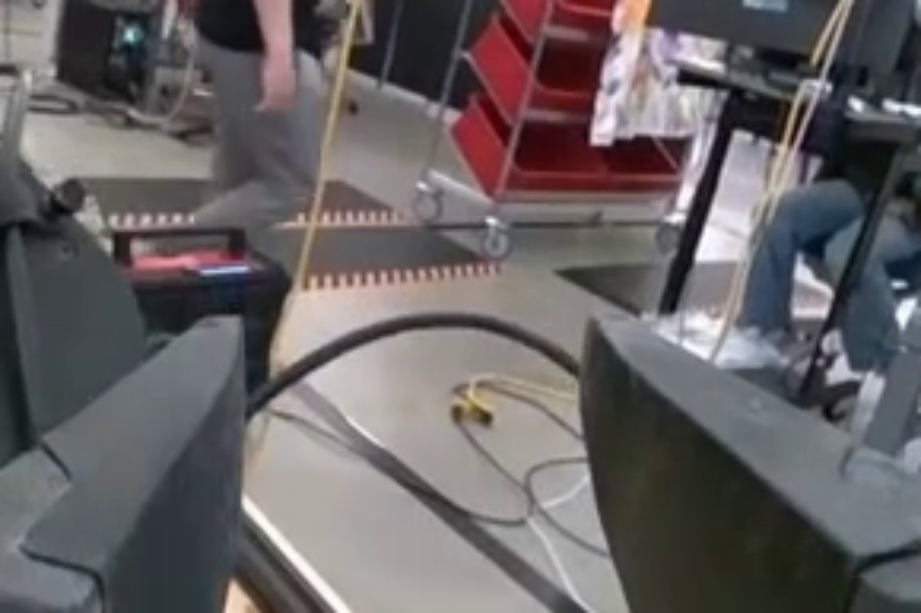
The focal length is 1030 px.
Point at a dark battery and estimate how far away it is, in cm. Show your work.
Position in the image: (201, 274)
Edge pixels: (115, 241), (274, 328)
Span in the image = sqrt((274 - 115)**2 + (328 - 241)**2) = 181 px
Actual span ~ 39.7 cm
Depth = focal length * actual span / span in the image = 1030 * 39.7 / 181 = 225.9 cm
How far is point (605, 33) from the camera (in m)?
4.05
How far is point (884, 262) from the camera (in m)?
2.98
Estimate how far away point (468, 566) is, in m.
2.10
